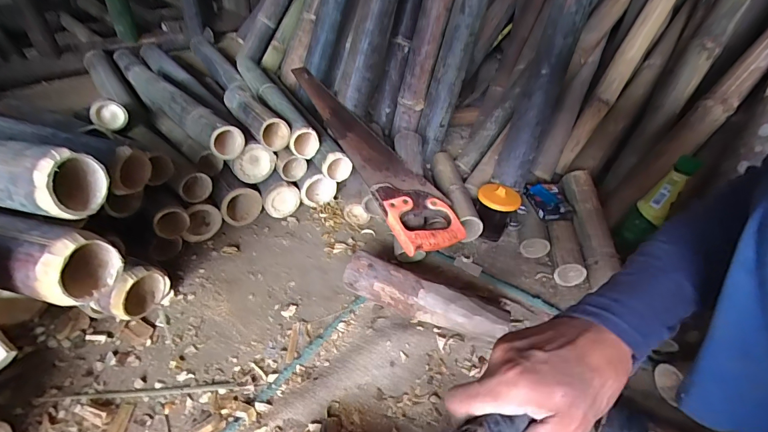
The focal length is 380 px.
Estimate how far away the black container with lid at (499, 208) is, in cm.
73.1
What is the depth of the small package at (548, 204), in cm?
74.1
